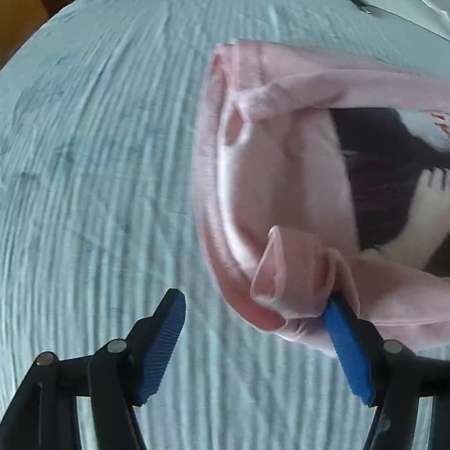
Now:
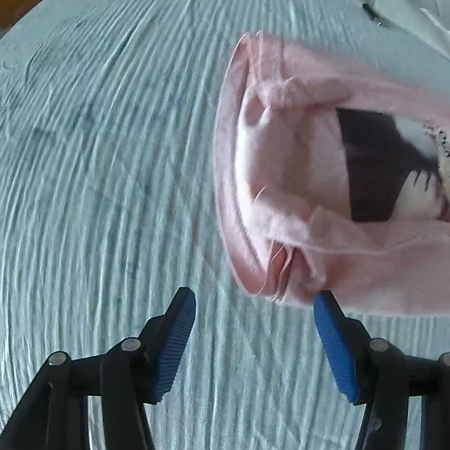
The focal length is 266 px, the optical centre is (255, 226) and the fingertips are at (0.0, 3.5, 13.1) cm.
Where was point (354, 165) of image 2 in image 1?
[356, 173]
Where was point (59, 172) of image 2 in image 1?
[44, 216]
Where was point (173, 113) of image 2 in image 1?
[150, 144]
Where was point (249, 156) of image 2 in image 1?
[229, 179]
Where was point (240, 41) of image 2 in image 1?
[216, 53]
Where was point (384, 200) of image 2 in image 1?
[395, 209]
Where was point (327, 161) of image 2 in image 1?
[324, 172]
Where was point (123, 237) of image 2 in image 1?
[107, 281]
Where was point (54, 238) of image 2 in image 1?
[44, 283]
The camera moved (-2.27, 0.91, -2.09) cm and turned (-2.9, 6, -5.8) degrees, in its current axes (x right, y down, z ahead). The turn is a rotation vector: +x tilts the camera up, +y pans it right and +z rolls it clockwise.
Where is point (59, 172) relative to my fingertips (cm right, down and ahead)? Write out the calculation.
Match in image 1: (44, 216)
Lens distortion: too large to triangulate
Depth by eye ≈ 14.9 cm
Right of the camera ≈ -14.1 cm
Down from the camera ≈ -3.9 cm
Offset = (right, down, depth) - fingertips = (-14.1, -3.9, 14.9) - (0.0, 3.5, 13.1) = (-14.1, -7.4, 1.8) cm
Would the fingertips close on that exact spot? no
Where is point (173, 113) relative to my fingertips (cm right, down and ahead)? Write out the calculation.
Match in image 1: (150, 144)
Lens distortion: large, but it has little effect on this depth
Without the rotation = (150, 144) rotated by (2.9, -6, 5.8) degrees = (124, 112)
Shift in x = 124 - 173 = -49 px
Pixels from centre = 124 - 255 = -131 px
Depth = (focal length · move right - pixels from centre · move ahead) / shift = (266 · (-2.27) - (-131) · (-2.09)) / (-49) = (-603.82 - 273.79) / (-49) = -877.61 / (-49) = 17.9 cm
Right of the camera ≈ -6.1 cm
Down from the camera ≈ -8.4 cm
Offset = (right, down, depth) - fingertips = (-6.1, -8.4, 17.9) - (0.0, 3.5, 13.1) = (-6.1, -11.9, 4.8) cm
Would the fingertips close on that exact spot? no
